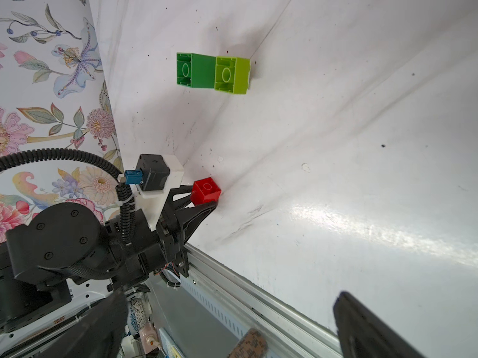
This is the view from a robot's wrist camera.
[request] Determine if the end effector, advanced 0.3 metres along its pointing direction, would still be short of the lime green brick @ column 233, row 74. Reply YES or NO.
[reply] NO.
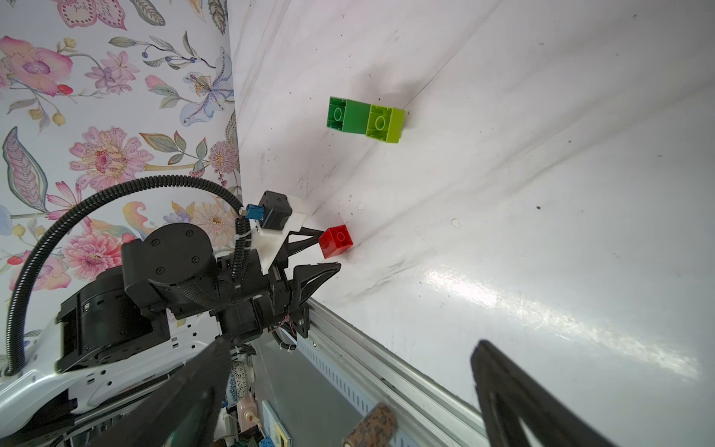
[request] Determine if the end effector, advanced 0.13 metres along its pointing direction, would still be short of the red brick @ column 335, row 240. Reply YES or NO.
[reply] YES.
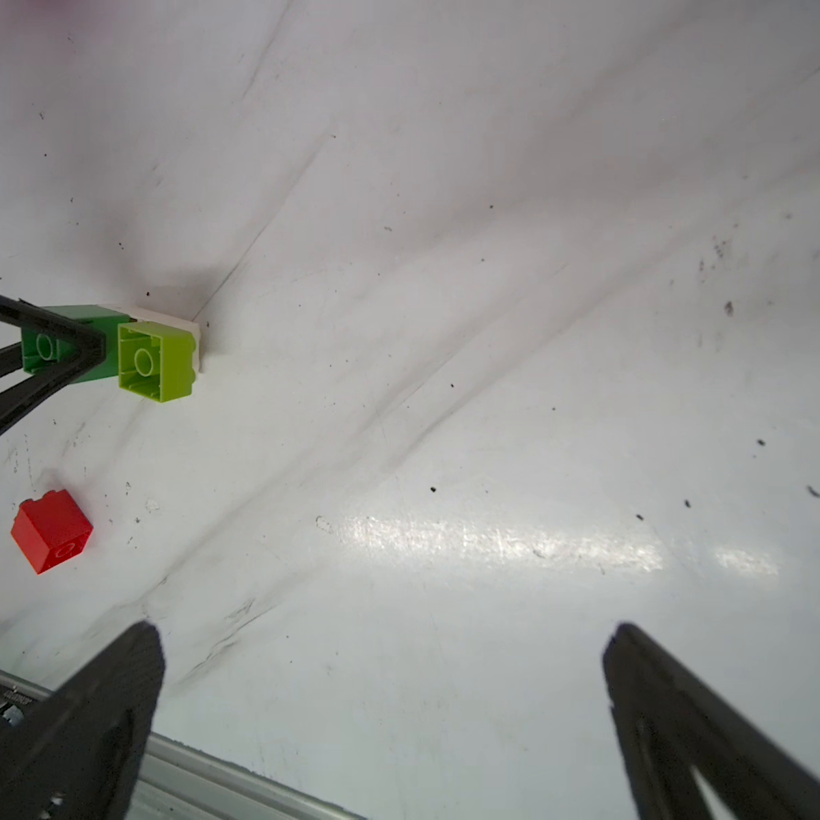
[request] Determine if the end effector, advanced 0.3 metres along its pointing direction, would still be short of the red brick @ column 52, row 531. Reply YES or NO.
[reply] NO.
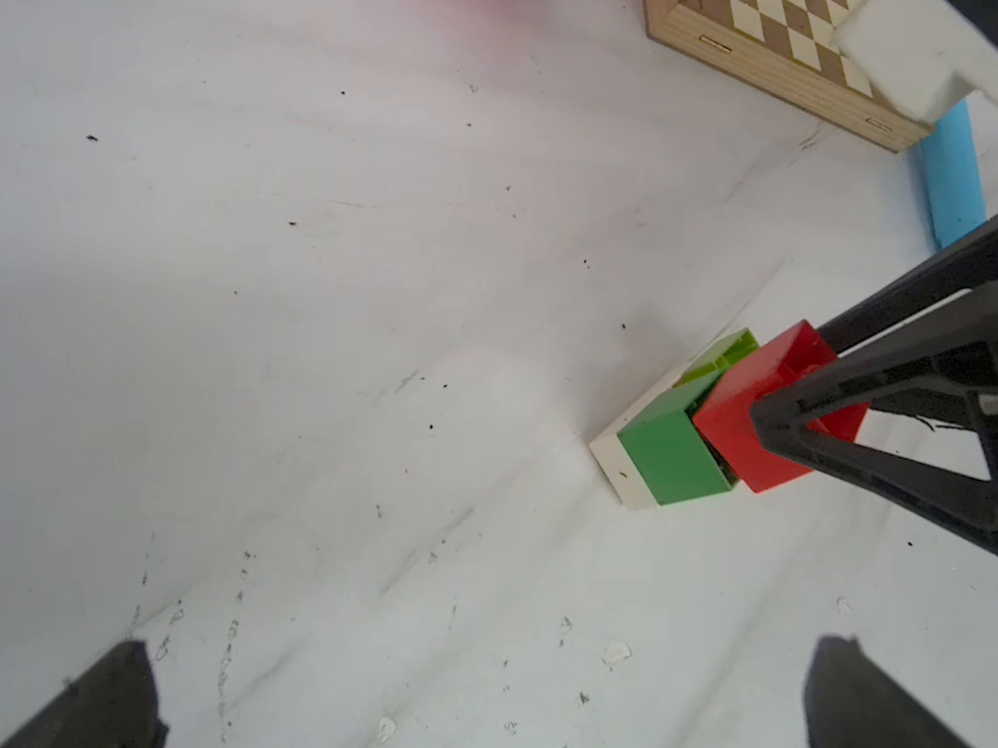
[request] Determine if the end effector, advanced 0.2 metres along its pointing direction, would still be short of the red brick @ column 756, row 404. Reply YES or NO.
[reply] NO.
